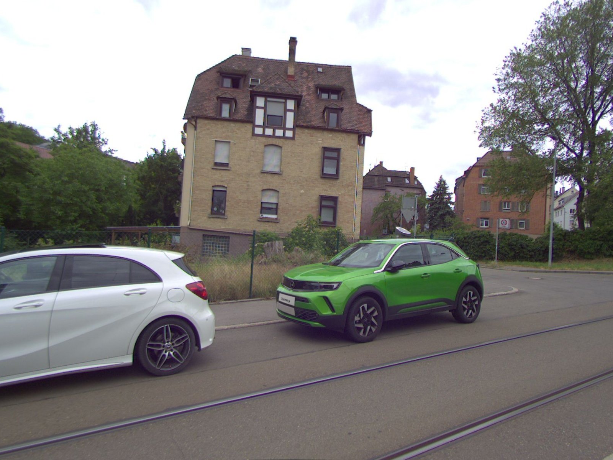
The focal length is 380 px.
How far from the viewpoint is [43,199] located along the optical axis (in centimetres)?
4044

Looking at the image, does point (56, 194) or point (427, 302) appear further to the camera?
point (56, 194)

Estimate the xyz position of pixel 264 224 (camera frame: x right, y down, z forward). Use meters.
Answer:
(-2.84, -0.39, 25.43)

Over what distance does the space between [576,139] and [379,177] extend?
4772 centimetres

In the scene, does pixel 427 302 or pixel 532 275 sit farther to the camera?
pixel 532 275

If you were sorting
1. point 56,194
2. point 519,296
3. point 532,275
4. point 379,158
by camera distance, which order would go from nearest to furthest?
1. point 519,296
2. point 532,275
3. point 56,194
4. point 379,158

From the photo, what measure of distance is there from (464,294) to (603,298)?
5.49 m

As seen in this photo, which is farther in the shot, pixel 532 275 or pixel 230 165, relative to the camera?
pixel 230 165

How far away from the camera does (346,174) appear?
2616 centimetres

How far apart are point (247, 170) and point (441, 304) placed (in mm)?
20271

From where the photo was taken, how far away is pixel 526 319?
7.29m

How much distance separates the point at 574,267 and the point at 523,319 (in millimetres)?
16943

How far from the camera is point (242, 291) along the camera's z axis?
29.8 feet

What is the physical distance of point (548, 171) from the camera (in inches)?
1156

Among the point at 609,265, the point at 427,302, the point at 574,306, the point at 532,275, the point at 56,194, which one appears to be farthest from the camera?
the point at 56,194

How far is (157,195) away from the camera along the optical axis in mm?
57924

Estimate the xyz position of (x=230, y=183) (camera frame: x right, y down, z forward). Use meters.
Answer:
(-5.15, -3.01, 25.23)

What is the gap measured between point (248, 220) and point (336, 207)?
607 cm

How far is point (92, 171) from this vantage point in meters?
41.8

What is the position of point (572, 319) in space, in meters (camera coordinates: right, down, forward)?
(5.03, 1.63, 7.31)

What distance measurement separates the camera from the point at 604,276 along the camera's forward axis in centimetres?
1609

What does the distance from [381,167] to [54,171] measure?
186 feet

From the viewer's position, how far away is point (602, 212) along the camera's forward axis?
26518 millimetres
